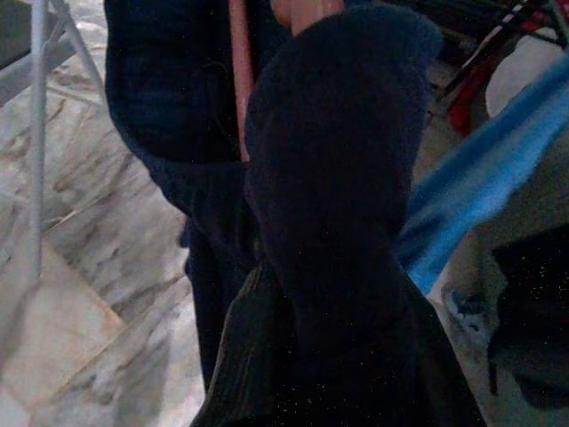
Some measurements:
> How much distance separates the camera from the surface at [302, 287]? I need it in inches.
~2.4 in.
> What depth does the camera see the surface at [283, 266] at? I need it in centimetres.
~6.2 cm.
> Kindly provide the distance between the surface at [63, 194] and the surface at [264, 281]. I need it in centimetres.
~99.9 cm.
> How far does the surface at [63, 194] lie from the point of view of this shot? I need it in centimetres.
~89.8 cm.
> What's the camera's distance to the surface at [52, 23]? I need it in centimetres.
~58.6 cm.
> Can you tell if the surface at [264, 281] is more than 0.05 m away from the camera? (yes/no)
Yes.
